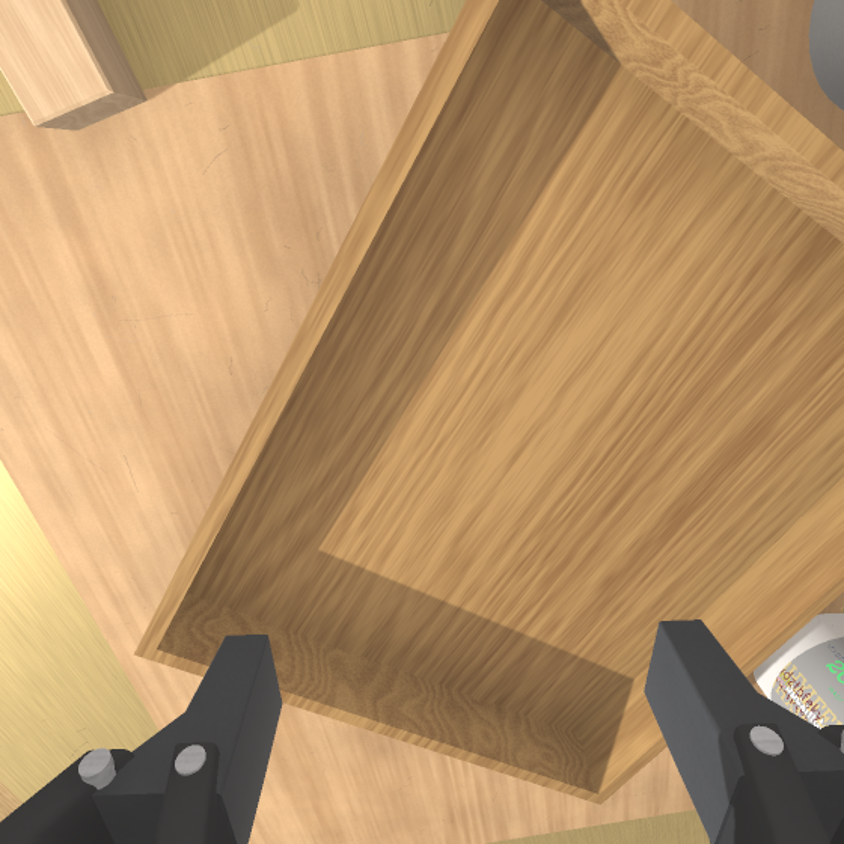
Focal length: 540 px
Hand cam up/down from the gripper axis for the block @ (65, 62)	Up.
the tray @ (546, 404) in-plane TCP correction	Right: 42 mm and up: 10 mm.
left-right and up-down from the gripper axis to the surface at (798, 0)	Right: 107 mm and up: 140 mm.
